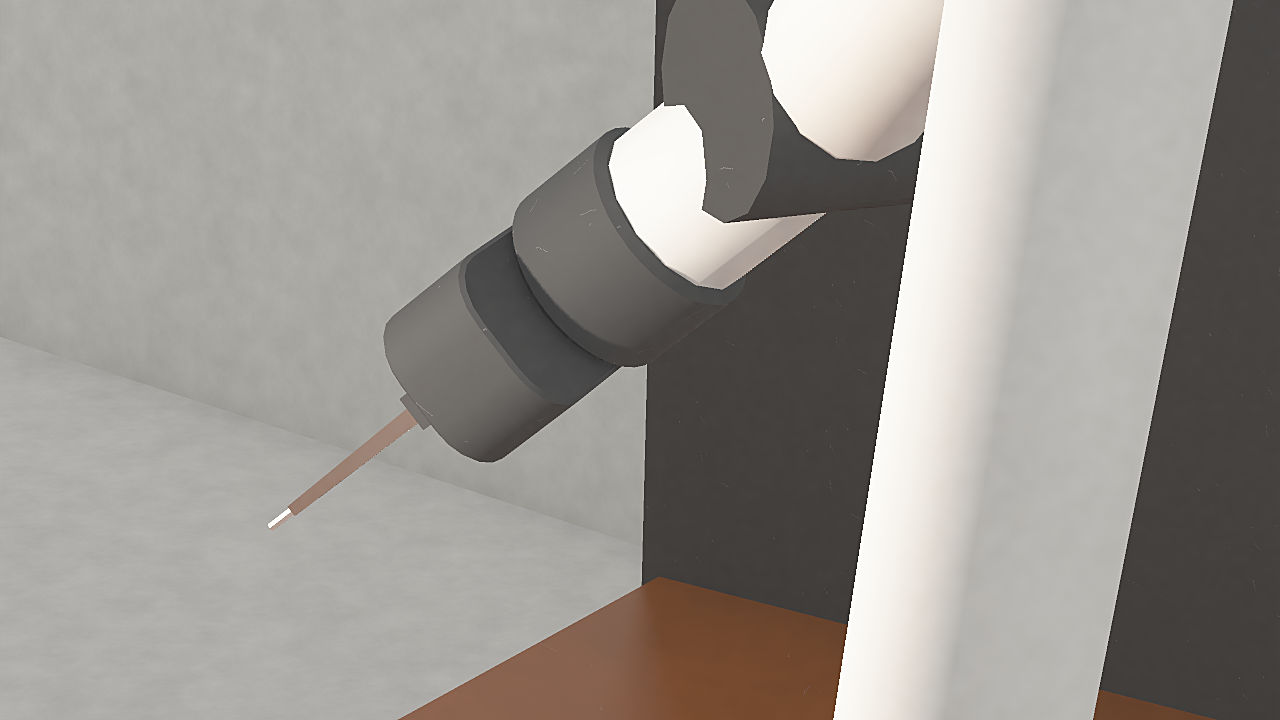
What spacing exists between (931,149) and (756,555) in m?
1.371

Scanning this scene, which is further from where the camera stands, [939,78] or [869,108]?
[869,108]

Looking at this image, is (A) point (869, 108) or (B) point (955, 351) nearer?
(B) point (955, 351)

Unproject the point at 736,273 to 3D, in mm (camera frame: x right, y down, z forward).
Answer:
(30, -27, 1101)

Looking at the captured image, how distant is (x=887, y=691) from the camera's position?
780 mm

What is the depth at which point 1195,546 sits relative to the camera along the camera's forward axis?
1935mm

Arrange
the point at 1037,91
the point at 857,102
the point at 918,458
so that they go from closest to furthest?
the point at 1037,91 → the point at 918,458 → the point at 857,102

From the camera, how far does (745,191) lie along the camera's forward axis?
105.0 centimetres

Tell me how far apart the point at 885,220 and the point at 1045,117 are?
1284mm

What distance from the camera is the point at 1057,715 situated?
779mm

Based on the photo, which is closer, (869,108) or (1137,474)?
(1137,474)

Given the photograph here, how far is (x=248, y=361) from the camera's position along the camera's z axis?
16.972 feet

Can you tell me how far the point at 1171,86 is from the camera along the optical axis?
708 mm

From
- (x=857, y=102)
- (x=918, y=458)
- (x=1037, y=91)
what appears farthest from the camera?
(x=857, y=102)

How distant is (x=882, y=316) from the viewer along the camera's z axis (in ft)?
6.585

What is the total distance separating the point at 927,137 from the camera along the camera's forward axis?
2.410 feet

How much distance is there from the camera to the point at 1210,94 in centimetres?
72.1

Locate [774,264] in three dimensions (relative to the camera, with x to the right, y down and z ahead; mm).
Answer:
(76, -54, 2038)

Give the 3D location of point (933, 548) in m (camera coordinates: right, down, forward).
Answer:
(0.062, 0.040, 0.758)

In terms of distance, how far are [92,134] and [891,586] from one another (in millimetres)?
4615

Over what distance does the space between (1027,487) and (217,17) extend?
4.391m

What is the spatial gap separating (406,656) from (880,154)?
11.059 ft
